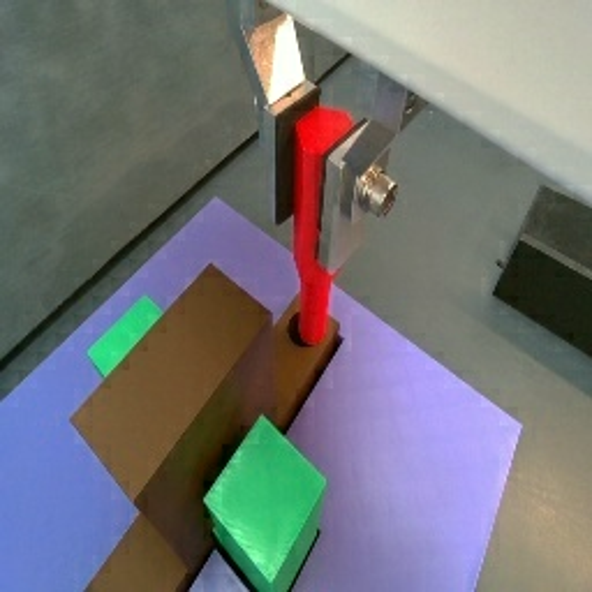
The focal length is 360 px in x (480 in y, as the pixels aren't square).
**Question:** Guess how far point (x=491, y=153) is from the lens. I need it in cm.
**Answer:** Roughly 40.0 cm.

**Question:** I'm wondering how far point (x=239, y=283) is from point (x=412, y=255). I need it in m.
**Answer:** Roughly 0.169 m.

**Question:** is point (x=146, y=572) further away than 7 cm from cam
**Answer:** Yes.

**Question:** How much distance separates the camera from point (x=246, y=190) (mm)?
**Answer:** Roughly 369 mm.

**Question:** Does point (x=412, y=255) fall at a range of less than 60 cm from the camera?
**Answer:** Yes.

